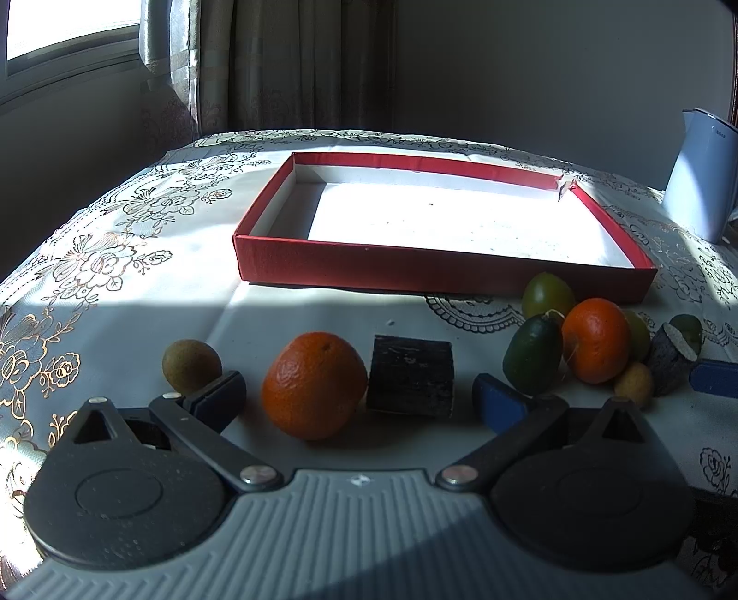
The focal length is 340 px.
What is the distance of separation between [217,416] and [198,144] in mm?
577

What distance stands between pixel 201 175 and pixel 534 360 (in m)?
0.413

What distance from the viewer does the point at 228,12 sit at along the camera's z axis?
1.593 ft

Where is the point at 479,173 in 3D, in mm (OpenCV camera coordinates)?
(129, -129, 342)

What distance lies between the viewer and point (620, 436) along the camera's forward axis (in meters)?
0.071

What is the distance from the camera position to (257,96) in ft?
2.052

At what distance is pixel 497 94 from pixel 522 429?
1292 mm

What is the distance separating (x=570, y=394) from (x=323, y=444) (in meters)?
0.128

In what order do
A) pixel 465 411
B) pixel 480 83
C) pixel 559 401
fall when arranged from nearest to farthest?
pixel 559 401 → pixel 465 411 → pixel 480 83

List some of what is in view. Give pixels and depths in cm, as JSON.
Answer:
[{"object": "red box", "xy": [443, 273], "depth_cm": 19.9}, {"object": "small brown kiwi", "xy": [192, 365], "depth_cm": 13.4}, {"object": "dark cylindrical block", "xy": [412, 376], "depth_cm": 12.7}, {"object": "flowered tabletop", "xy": [139, 286], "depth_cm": 20.6}]

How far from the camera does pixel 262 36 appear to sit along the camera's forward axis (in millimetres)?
561

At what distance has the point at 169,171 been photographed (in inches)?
16.00

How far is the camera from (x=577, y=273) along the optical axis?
192 mm

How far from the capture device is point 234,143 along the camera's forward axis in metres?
0.495

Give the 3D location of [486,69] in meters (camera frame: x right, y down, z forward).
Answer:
(0.458, -0.802, 0.989)

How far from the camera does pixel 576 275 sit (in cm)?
19.3

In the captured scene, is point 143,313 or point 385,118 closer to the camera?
point 143,313

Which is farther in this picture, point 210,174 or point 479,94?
point 479,94
